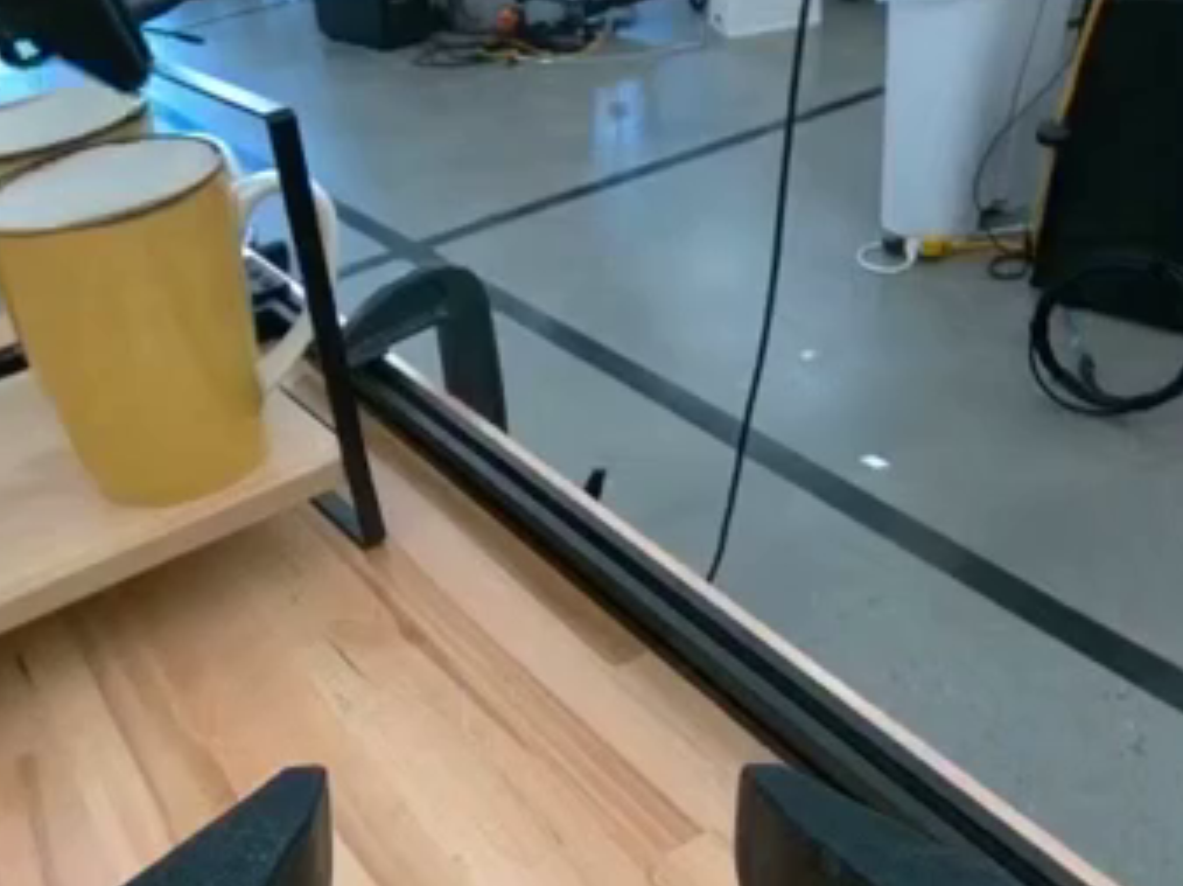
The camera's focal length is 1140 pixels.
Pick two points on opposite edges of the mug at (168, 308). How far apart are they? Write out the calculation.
True size ≈ 13.3 cm
Opposite edges: (100, 146), (239, 475)
Apparent size = √((239 − 100)² + (475 − 146)²) = 357 px
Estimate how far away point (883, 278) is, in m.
2.456
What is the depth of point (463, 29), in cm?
457.6
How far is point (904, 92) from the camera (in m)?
2.412
